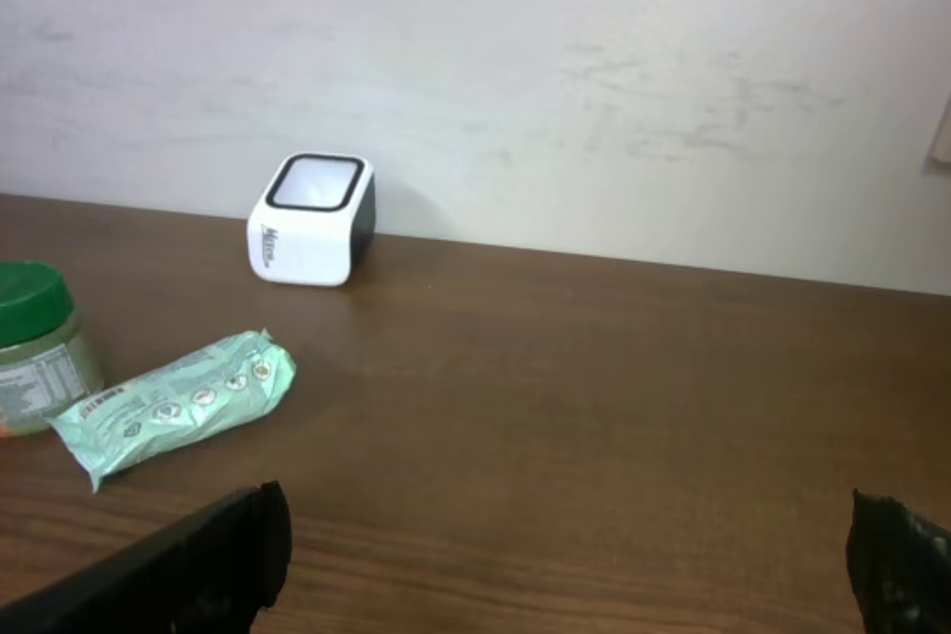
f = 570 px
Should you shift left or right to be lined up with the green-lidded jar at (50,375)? I'd say left.
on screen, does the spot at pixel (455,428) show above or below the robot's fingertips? The spot at pixel (455,428) appears above the robot's fingertips in the photo.
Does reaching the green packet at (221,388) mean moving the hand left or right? The answer is left.
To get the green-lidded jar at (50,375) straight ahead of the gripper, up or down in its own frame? Shift down.
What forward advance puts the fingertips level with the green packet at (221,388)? Still 211 mm.
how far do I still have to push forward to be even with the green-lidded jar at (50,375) 204 mm along the approach axis.
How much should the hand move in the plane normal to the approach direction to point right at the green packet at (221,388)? The gripper should go 197 mm left and 106 mm down.
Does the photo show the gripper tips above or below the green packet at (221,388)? In the photo, the gripper tips are below the green packet at (221,388).
